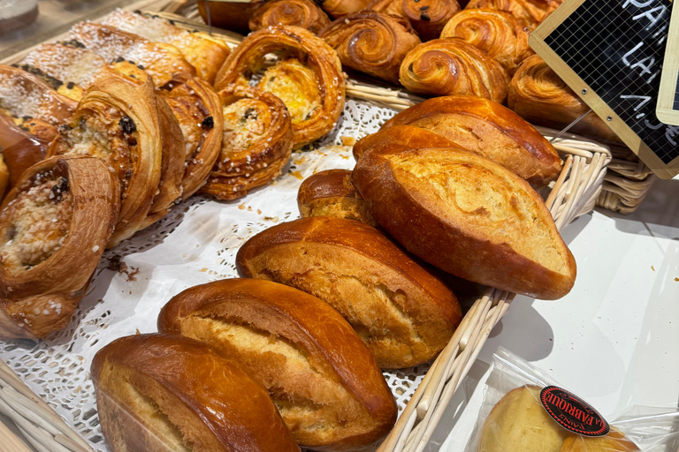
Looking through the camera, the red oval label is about 31 centimeters away.
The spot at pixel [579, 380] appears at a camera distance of 38 centimeters.
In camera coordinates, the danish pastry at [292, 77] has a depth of 56 centimeters.
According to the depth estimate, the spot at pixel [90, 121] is 40 centimeters from the camera.
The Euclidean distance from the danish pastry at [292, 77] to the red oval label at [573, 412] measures 38 centimeters.
